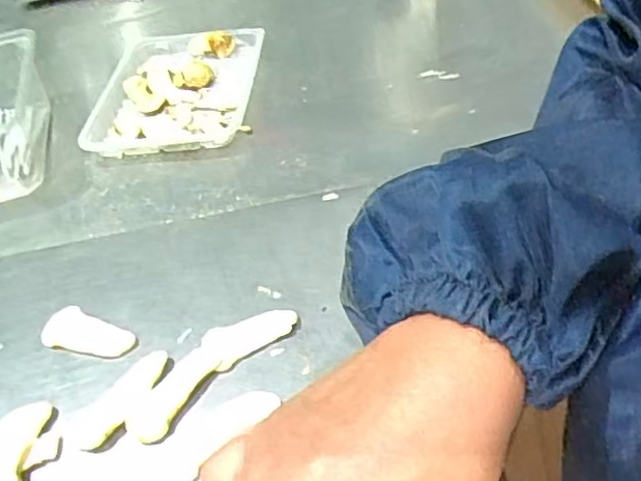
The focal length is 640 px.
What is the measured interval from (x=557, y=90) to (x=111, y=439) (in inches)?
11.95

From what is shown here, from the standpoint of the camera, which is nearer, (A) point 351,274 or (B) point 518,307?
(B) point 518,307

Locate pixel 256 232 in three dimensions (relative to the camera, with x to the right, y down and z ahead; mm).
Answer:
(-44, -5, 435)

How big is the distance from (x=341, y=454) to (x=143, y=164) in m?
0.367

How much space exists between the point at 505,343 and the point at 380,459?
5.8 centimetres

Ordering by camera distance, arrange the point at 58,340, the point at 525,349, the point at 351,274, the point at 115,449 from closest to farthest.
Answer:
1. the point at 525,349
2. the point at 351,274
3. the point at 115,449
4. the point at 58,340

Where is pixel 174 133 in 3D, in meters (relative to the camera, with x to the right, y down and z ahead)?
(-0.116, -0.085, 0.510)

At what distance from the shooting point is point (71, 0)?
2.520 ft

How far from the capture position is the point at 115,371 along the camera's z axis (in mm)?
363

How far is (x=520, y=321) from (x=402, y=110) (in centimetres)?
32.9

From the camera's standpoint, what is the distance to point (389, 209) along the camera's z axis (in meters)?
0.260

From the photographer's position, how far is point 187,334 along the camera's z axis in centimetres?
37.5

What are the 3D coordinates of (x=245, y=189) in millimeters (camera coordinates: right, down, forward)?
(-55, -38, 475)

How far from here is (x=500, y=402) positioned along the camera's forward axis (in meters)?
0.208

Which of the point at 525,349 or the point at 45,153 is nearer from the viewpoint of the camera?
the point at 525,349

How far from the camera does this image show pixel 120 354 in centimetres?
37.3

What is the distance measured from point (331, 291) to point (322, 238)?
49 millimetres

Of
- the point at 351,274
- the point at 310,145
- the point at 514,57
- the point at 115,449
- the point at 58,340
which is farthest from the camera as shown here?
the point at 514,57

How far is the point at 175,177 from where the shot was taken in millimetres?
495

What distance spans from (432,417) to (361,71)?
1.392 ft

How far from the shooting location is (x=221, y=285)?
15.87 inches

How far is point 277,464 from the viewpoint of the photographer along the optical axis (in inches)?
8.31
